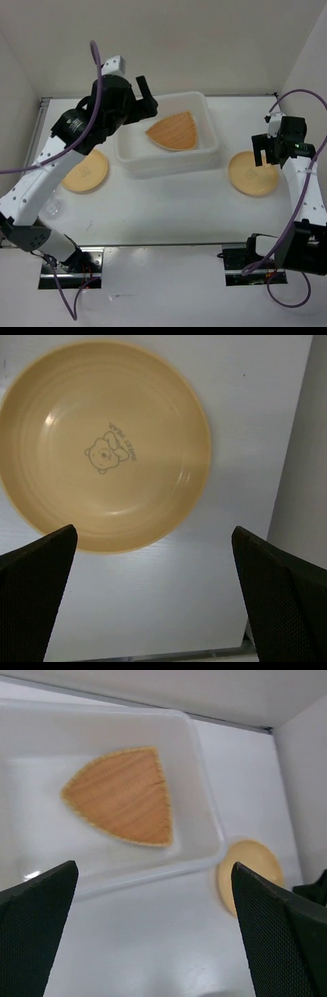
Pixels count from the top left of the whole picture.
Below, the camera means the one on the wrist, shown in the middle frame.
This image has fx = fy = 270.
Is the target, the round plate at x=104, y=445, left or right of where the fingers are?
Left
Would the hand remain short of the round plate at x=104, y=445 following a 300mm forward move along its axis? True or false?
False
